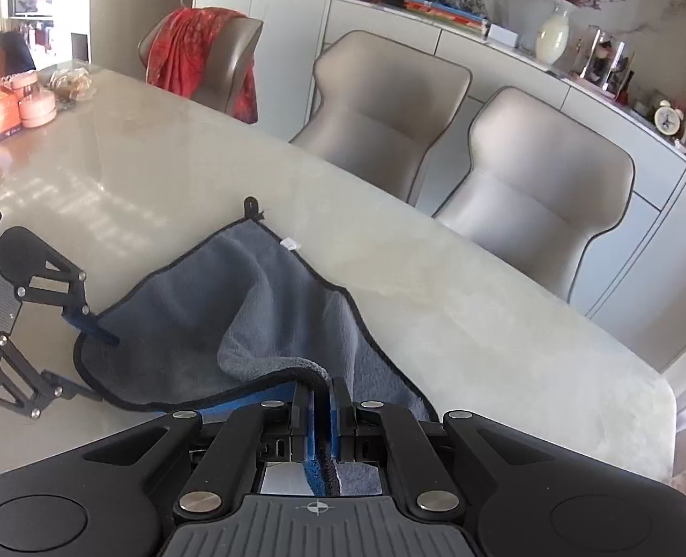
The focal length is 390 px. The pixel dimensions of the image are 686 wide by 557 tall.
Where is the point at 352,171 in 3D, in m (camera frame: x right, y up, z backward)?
(0.029, 0.316, -1.147)

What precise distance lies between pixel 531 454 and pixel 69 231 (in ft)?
1.743

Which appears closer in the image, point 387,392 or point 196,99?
point 387,392

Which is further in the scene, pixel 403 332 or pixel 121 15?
pixel 121 15

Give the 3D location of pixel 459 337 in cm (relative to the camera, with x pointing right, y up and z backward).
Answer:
(13.0, -6.4, -42.9)

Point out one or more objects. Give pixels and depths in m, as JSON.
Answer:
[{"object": "tabletop", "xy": [189, 192], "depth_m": 0.519}, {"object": "white sideboard", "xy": [505, 52], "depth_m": 0.980}]

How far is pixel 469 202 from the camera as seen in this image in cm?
104.8

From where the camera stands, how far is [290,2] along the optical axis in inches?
49.50

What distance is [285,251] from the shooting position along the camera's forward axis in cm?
45.5

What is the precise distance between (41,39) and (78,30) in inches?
44.03

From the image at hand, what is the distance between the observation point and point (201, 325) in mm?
365

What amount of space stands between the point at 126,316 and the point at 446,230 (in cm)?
44.1

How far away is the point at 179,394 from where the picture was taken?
31.1 cm

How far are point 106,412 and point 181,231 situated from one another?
0.247 meters

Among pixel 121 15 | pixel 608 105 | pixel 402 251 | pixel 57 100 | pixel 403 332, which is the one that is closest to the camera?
pixel 403 332

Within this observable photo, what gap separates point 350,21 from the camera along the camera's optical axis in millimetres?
1192

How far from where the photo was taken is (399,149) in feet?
3.580

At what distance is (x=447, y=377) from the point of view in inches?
15.24
